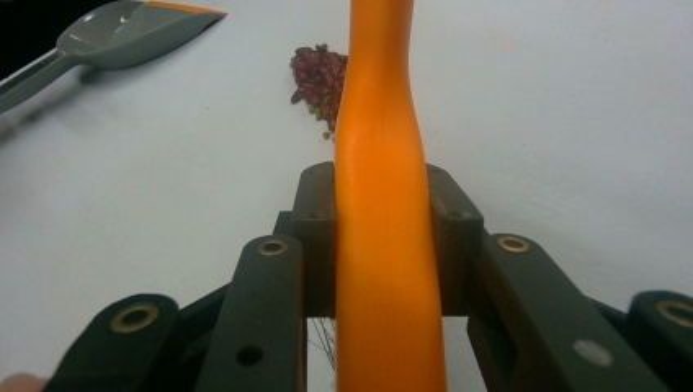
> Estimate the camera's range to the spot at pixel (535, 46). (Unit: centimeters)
roughly 24.2 centimeters
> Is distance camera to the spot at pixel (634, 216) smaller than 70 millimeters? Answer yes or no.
no
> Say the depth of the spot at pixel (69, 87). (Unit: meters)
roughly 0.402 meters
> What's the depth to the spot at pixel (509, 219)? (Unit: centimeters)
roughly 17.3 centimeters
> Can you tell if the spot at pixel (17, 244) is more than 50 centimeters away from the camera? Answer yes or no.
no
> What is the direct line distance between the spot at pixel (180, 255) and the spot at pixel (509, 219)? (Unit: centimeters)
roughly 18.6 centimeters
